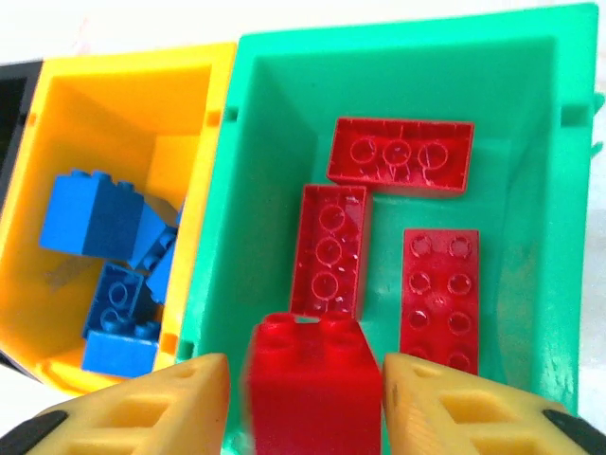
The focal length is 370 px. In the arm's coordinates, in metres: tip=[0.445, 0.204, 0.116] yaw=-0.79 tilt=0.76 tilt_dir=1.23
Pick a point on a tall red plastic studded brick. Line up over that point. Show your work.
Tall red plastic studded brick: pixel (312, 376)
Spot straight below the gripper: (305, 372)
Offset right in the image ≈ 0.006 m
Offset up in the image ≈ 0.001 m
Image right, in the arm's axes = (cos(yaw), sin(yaw)) = (cos(-0.79), sin(-0.79)) = (0.704, -0.710)
Image up, in the arm's axes = (-sin(yaw), cos(yaw)) = (0.710, 0.704)
Move = offset right × image right + offset up × image up = 0.006 × (0.704, -0.710) + 0.001 × (0.710, 0.704) = (0.005, -0.004) m
Goal = tip + move = (0.445, 0.204) + (0.005, -0.004) = (0.450, 0.200) m
Length of the move = √(0.005² + (-0.004)²) = 0.006 m
Lined up already (within 0.02 m)? 0.006 < 0.02, so yes
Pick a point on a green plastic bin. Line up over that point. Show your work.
Green plastic bin: pixel (512, 73)
Spot straight below the gripper: (305, 372)
Offset right in the image ≈ 0.060 m
Offset up in the image ≈ 0.094 m
Image right, in the arm's axes = (cos(yaw), sin(yaw)) = (cos(-0.79), sin(-0.79)) = (0.704, -0.710)
Image up, in the arm's axes = (-sin(yaw), cos(yaw)) = (0.710, 0.704)
Move = offset right × image right + offset up × image up = 0.060 × (0.704, -0.710) + 0.094 × (0.710, 0.704) = (0.109, 0.024) m
Goal = tip + move = (0.445, 0.204) + (0.109, 0.024) = (0.554, 0.228) m
Length of the move = √(0.109² + 0.024²) = 0.112 m
Lined up already (within 0.02 m)? 0.112 ≥ 0.02, so no
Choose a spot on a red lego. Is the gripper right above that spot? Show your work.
Red lego: pixel (396, 156)
Spot straight below the gripper: (305, 372)
Offset right in the image ≈ 0.015 m
Offset up in the image ≈ 0.086 m
Image right, in the arm's axes = (cos(yaw), sin(yaw)) = (cos(-0.79), sin(-0.79)) = (0.704, -0.710)
Image up, in the arm's axes = (-sin(yaw), cos(yaw)) = (0.710, 0.704)
Move = offset right × image right + offset up × image up = 0.015 × (0.704, -0.710) + 0.086 × (0.710, 0.704) = (0.072, 0.050) m
Goal = tip + move = (0.445, 0.204) + (0.072, 0.050) = (0.517, 0.254) m
Length of the move = √(0.072² + 0.050²) = 0.088 m
Lined up (within 0.02 m)? 0.088 ≥ 0.02, so no
